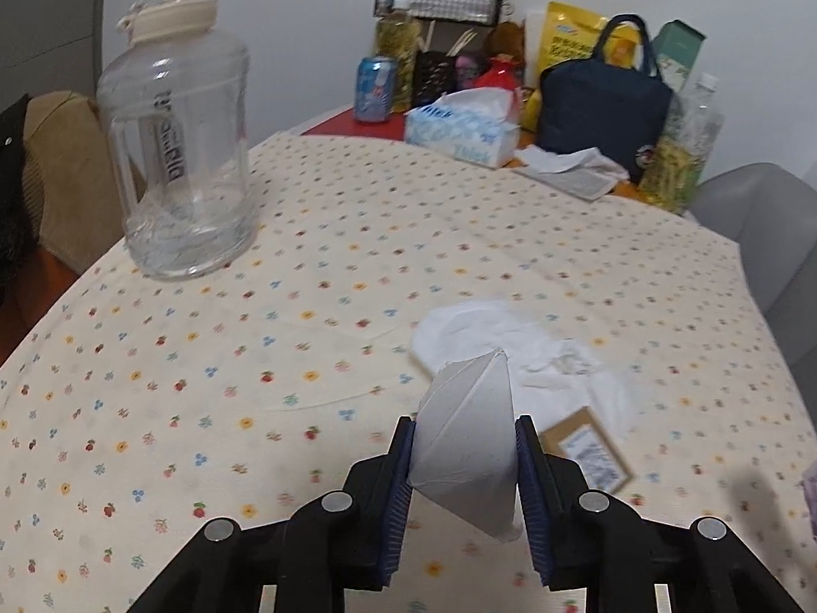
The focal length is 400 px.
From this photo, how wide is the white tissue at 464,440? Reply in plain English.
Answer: Best guess: 2.9 cm.
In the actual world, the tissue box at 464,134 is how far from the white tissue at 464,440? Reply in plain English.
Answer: They're about 45.6 cm apart.
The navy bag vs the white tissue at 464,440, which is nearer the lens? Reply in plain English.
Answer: Going with the white tissue.
